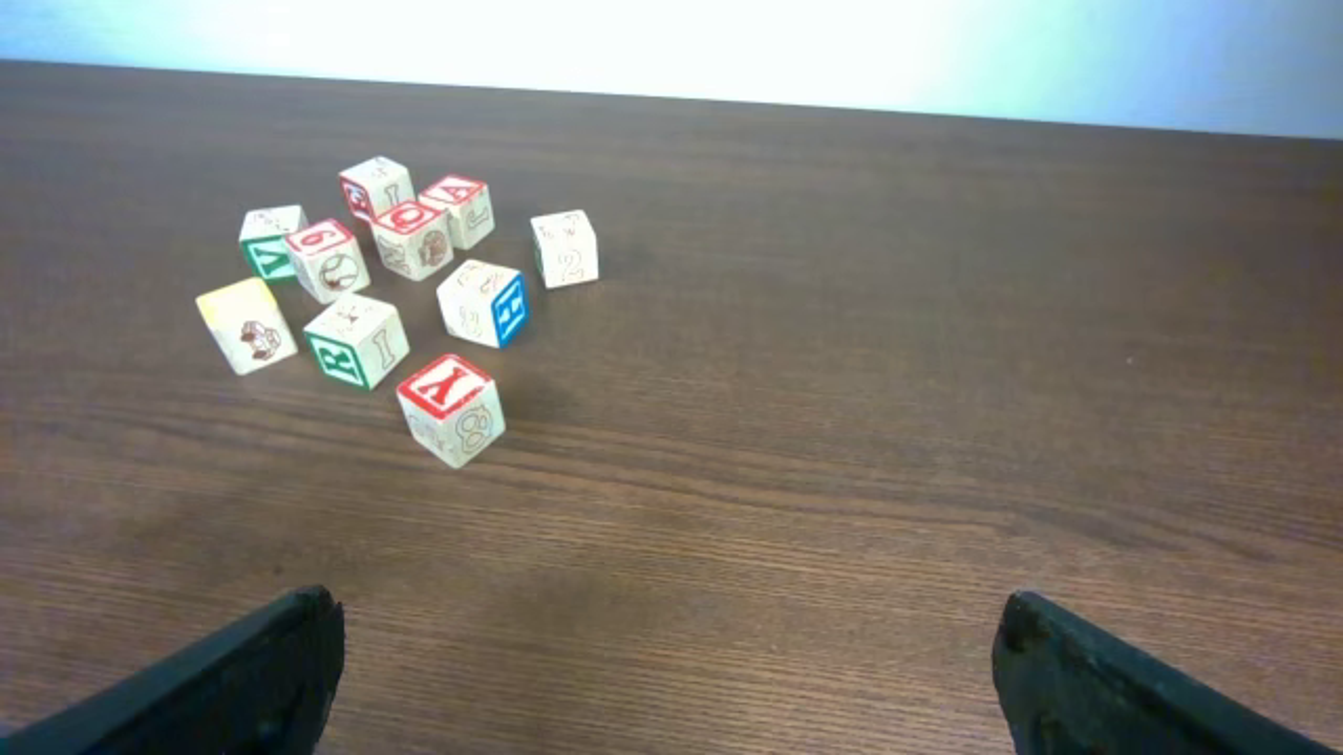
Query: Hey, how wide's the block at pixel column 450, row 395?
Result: 41mm
